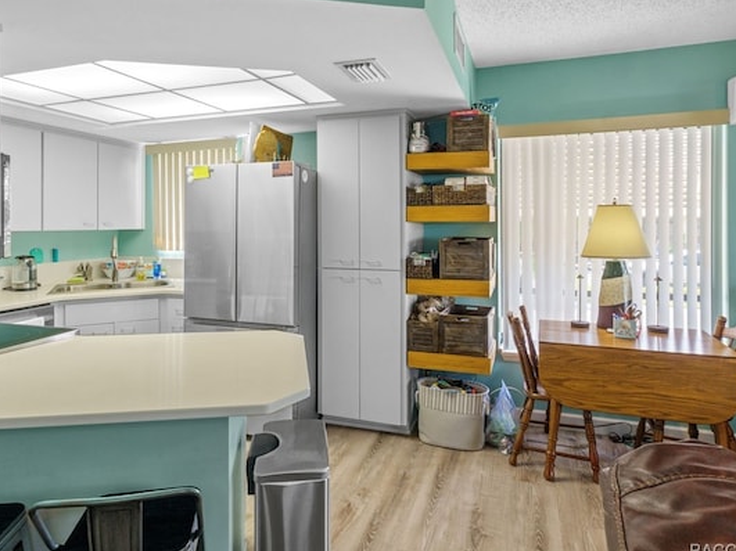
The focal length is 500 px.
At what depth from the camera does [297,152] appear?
4131 mm

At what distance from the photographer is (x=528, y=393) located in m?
3.00

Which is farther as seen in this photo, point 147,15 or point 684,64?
point 684,64

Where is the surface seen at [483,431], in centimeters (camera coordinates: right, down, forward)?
(73, 99, 323)

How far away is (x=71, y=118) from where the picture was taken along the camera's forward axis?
11.9 ft

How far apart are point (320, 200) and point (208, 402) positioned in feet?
7.82

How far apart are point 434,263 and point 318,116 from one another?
1329 mm

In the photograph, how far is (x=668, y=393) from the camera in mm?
2522

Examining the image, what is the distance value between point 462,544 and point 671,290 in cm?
220

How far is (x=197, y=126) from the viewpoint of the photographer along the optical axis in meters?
3.97

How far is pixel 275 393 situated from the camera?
1432 mm

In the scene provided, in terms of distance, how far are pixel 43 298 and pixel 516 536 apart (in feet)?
10.8

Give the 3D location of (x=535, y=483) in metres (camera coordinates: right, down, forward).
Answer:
(0.91, 1.14, 2.77)

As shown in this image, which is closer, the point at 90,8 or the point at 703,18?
the point at 90,8

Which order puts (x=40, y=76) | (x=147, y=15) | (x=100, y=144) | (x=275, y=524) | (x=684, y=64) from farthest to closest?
(x=100, y=144) > (x=684, y=64) > (x=40, y=76) > (x=147, y=15) > (x=275, y=524)

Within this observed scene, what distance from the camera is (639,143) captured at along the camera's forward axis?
11.0 ft

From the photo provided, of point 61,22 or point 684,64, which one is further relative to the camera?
point 684,64

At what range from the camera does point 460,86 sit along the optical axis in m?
2.90

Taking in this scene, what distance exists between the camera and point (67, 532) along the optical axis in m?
1.44

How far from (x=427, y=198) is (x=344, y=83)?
0.96 meters

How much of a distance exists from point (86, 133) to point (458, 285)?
329 centimetres

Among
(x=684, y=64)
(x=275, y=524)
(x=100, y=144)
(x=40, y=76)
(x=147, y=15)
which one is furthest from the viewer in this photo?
(x=100, y=144)

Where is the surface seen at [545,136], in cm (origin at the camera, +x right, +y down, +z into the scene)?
(124, -98, 355)
